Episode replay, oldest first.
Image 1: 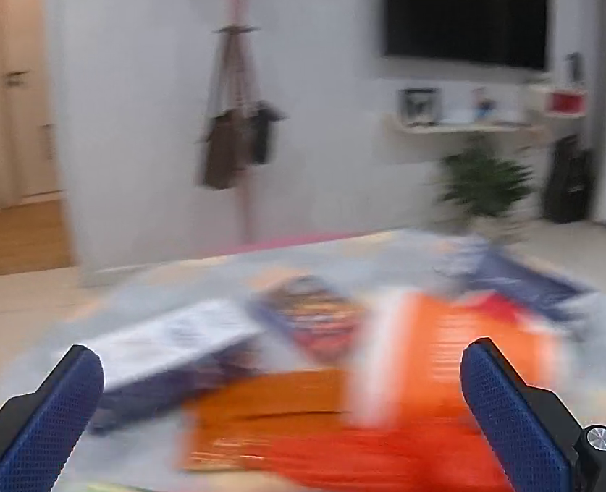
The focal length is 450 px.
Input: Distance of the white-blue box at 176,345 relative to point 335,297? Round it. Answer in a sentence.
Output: The direct distance between point 335,297 and the white-blue box at 176,345 works out to 14 cm.
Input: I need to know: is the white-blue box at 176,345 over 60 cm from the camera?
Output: No.
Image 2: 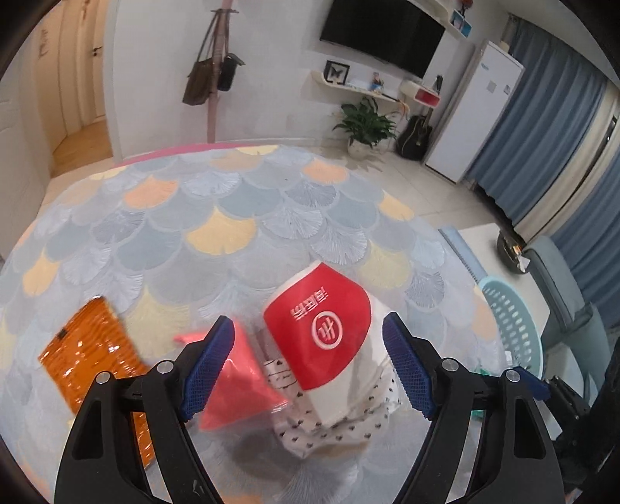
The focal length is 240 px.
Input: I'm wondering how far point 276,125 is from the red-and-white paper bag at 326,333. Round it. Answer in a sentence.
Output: The straight-line distance between the red-and-white paper bag at 326,333 and point 276,125 is 177 cm.
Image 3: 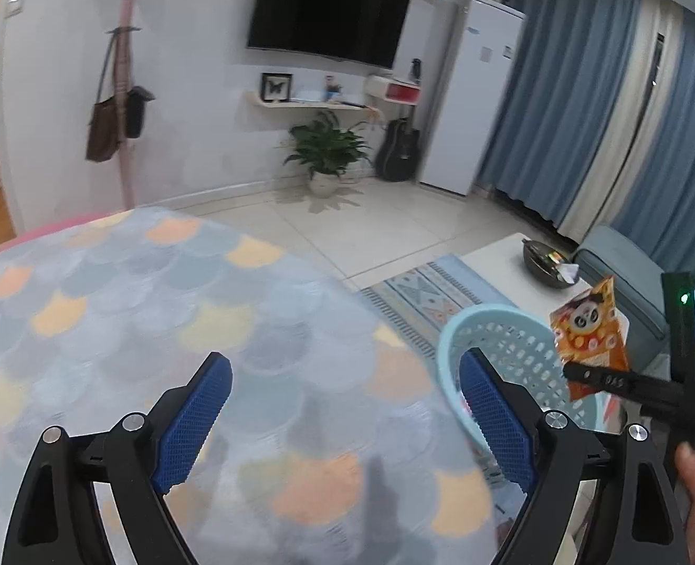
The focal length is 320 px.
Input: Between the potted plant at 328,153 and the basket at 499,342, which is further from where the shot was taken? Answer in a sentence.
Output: Of the basket at 499,342 and the potted plant at 328,153, the more distant from the viewpoint is the potted plant.
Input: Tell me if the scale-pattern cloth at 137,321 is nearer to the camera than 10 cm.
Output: No.
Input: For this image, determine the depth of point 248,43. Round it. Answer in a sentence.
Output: The depth of point 248,43 is 122 cm.
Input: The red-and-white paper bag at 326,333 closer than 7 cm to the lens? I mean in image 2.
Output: No.
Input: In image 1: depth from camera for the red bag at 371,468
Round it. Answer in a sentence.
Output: The estimated depth of the red bag at 371,468 from the camera is 18 cm.
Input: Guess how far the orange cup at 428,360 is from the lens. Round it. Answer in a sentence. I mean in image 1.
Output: The camera is separated from the orange cup at 428,360 by 22 cm.
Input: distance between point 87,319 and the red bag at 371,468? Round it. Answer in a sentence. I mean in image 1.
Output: The segment joining point 87,319 and the red bag at 371,468 has a length of 29 cm.
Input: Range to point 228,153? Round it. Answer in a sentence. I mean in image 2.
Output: Judging by eye, point 228,153 is 25 cm from the camera.
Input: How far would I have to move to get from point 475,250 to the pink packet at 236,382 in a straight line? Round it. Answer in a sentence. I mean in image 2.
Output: A straight line from point 475,250 to the pink packet at 236,382 would be 108 cm long.
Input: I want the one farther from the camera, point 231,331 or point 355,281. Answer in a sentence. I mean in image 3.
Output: In terms of distance to the camera, between point 231,331 and point 355,281 the larger belongs to point 355,281.
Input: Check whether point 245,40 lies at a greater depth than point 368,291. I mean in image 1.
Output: Yes.
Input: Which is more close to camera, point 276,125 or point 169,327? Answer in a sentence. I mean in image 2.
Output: Out of point 276,125 and point 169,327, closest to the camera is point 169,327.
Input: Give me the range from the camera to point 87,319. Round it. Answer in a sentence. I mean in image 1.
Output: The z-distance from the camera to point 87,319 is 36 cm.
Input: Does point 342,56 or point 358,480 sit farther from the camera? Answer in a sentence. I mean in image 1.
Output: Of point 342,56 and point 358,480, the camera is farther from point 342,56.
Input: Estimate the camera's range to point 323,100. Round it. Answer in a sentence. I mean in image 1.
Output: The distance from the camera to point 323,100 is 179 cm.
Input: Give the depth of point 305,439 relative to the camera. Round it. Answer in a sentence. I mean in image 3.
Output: Point 305,439 is at a depth of 18 cm.
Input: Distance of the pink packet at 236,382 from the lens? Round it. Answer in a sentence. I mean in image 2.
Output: Measured from the camera, the pink packet at 236,382 is 12 cm away.
